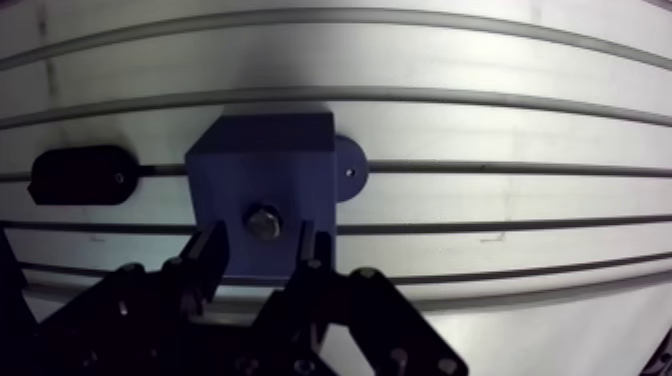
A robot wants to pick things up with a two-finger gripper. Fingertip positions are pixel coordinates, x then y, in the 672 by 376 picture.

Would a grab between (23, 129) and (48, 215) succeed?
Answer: No

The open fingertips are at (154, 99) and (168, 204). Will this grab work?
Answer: No

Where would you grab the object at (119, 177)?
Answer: [[62, 126], [82, 218]]

